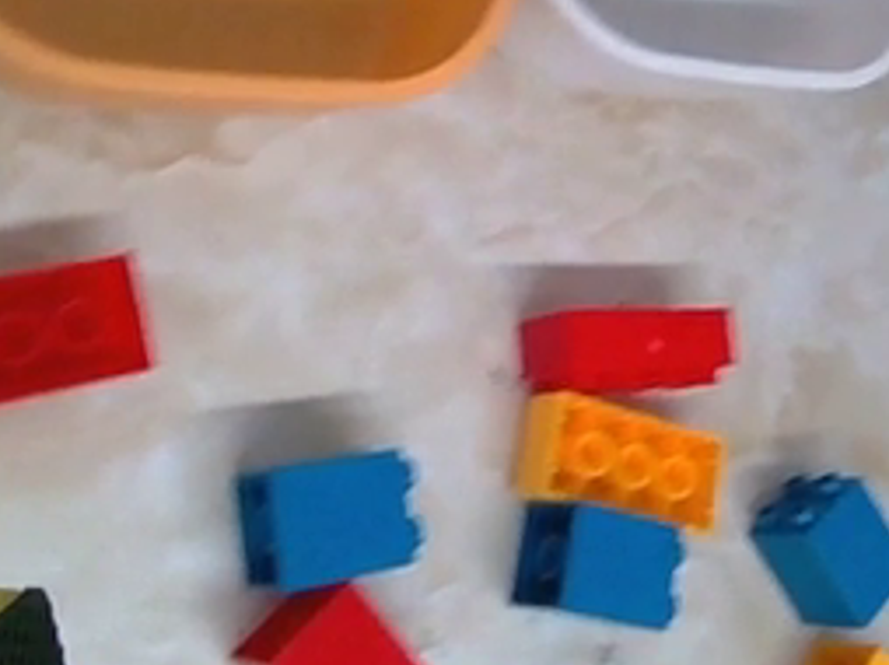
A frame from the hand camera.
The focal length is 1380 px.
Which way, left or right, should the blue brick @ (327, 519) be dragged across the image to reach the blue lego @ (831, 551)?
right

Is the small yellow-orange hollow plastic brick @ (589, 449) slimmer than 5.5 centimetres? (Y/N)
Y

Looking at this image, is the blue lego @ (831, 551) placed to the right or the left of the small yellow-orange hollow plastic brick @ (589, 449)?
right

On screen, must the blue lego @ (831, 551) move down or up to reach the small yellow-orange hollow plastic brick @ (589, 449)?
up

